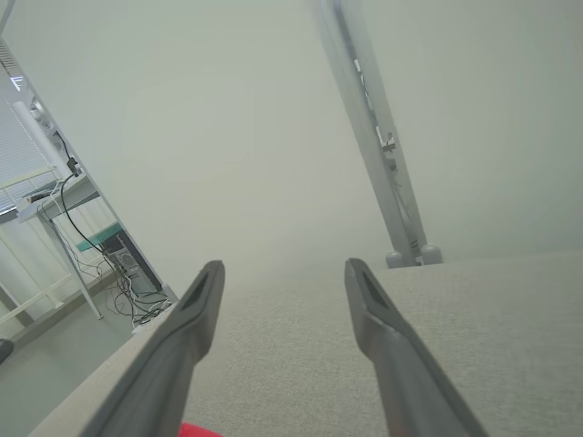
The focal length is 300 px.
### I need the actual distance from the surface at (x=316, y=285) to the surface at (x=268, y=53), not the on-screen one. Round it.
48cm

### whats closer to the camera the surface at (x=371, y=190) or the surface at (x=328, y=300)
the surface at (x=328, y=300)

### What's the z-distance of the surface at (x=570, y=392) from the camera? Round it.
19cm

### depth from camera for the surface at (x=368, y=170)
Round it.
65cm

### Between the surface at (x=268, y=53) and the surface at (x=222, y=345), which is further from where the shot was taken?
the surface at (x=268, y=53)

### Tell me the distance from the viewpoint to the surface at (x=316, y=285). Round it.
47cm

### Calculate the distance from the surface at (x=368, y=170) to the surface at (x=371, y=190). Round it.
5cm

